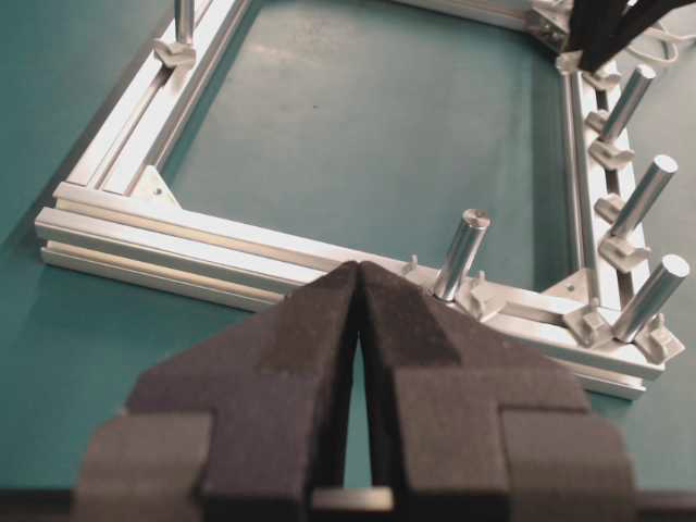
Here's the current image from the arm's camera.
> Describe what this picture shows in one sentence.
A dark gripper is positioned over a rectangular silver frame on a green surface, with several upright cylindrical pins held in small holders along the frame.
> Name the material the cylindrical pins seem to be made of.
Metal
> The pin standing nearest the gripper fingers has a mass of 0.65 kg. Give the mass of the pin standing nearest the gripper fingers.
0.65 kg
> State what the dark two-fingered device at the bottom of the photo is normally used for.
Grasping and holding objects
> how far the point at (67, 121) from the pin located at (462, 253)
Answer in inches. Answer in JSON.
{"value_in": 10.1}
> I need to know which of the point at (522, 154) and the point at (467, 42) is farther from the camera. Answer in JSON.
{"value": "point at (467, 42)"}
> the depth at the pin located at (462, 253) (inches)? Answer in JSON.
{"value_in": 12.0}
